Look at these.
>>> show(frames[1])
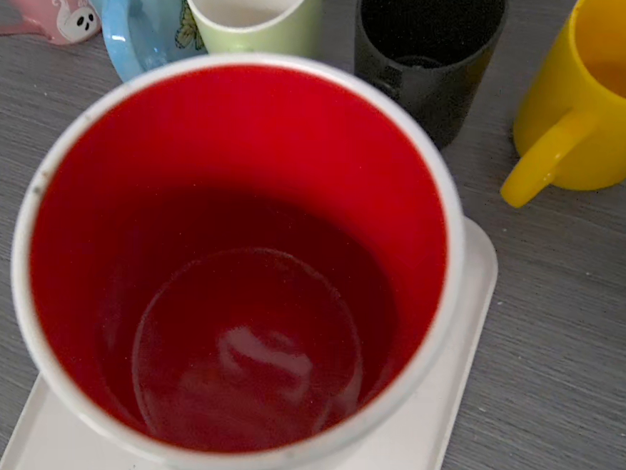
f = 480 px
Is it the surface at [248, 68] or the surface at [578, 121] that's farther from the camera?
the surface at [578, 121]
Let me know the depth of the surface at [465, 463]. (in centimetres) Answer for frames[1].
around 29.8 cm
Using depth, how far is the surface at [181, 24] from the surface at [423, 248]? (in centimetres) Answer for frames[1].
around 30.2 cm
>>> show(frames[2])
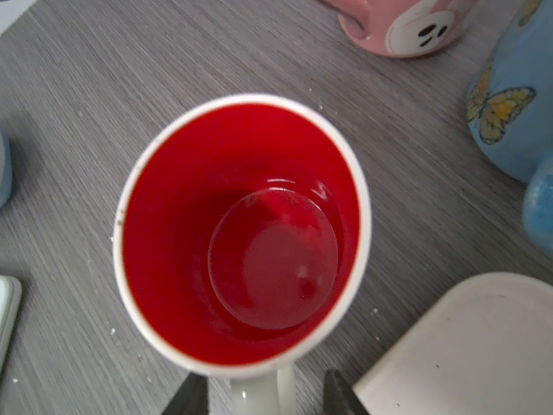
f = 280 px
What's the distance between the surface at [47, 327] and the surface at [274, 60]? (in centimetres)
around 22.8 cm
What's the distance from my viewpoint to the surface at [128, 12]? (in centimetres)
around 24.2 cm
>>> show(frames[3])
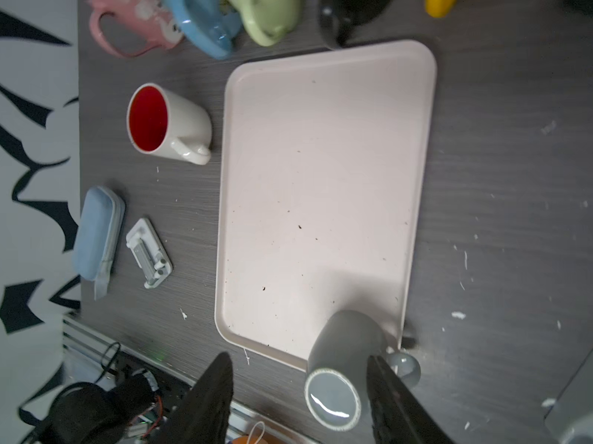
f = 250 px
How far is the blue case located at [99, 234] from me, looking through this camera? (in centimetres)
around 46.5 cm
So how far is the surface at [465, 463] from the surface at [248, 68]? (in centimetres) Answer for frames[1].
around 27.2 cm
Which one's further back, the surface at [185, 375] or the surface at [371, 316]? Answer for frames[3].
the surface at [185, 375]
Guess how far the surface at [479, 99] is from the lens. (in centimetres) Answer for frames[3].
around 25.1 cm
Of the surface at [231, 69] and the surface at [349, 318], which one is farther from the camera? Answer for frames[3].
the surface at [231, 69]
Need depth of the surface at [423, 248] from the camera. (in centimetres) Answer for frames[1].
around 10.4 cm
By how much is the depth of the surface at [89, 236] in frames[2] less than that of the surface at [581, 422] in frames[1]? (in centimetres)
11.6 cm
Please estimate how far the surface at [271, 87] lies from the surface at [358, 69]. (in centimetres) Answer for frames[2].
around 5.8 cm
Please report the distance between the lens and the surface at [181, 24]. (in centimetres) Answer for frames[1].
around 34.3 cm
